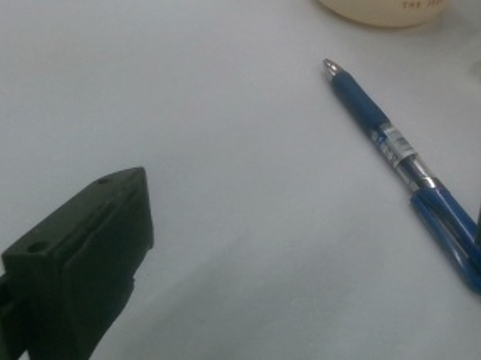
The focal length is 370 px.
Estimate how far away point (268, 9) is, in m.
0.241
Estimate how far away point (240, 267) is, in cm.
12.9
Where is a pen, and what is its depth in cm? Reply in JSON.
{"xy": [446, 220], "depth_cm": 14.0}
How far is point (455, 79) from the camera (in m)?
0.210
